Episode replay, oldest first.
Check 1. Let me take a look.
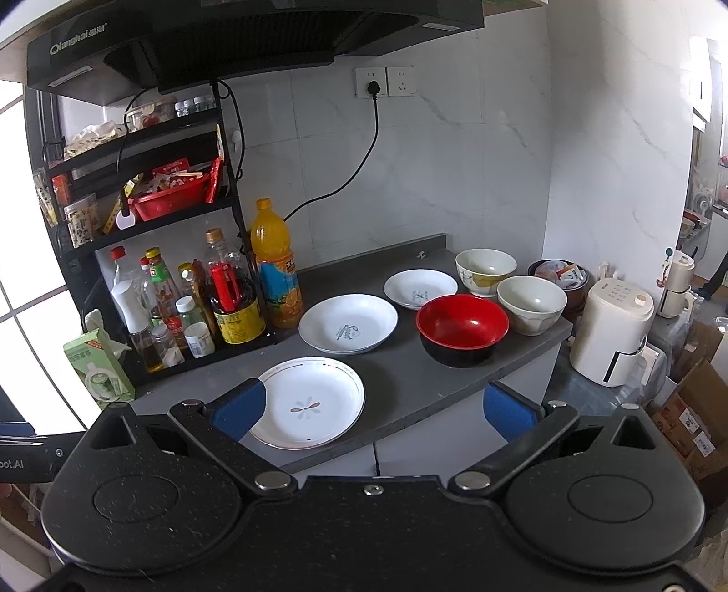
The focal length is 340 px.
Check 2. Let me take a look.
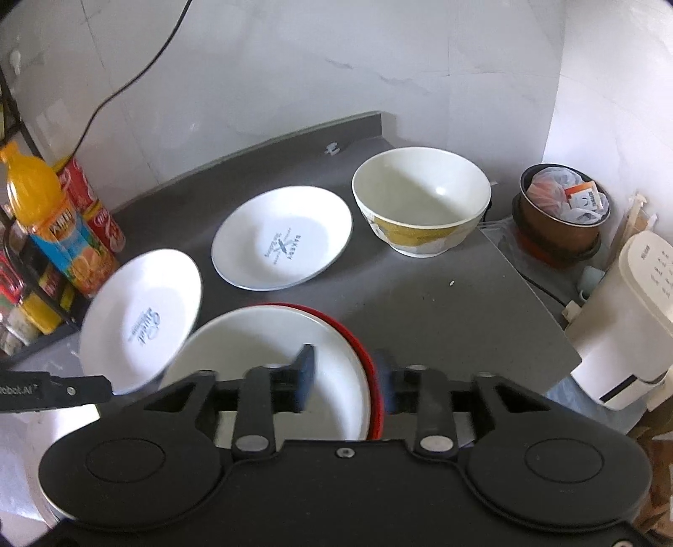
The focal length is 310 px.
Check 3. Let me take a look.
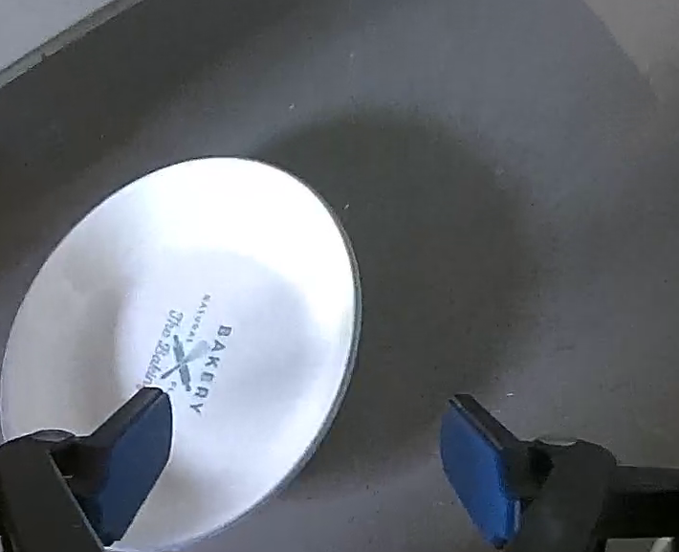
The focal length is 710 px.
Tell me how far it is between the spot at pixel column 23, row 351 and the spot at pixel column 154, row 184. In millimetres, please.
99
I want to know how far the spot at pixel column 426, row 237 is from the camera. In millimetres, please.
281
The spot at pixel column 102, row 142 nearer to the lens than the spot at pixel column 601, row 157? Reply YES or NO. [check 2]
YES.
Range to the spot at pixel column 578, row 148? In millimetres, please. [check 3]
272
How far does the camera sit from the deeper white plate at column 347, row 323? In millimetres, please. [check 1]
721
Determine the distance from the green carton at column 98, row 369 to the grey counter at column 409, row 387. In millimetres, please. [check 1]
577
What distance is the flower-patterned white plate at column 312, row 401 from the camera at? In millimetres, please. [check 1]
533
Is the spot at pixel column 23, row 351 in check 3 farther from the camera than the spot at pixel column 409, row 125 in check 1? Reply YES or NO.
NO.
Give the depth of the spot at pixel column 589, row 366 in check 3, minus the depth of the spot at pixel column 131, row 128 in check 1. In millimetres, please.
-213
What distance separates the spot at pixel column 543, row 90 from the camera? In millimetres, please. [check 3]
292
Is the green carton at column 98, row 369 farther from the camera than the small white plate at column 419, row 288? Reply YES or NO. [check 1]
NO.
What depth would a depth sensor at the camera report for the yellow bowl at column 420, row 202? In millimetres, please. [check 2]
372
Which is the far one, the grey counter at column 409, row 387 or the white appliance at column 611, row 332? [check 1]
white appliance
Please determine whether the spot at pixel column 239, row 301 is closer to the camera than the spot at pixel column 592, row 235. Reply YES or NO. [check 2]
YES.
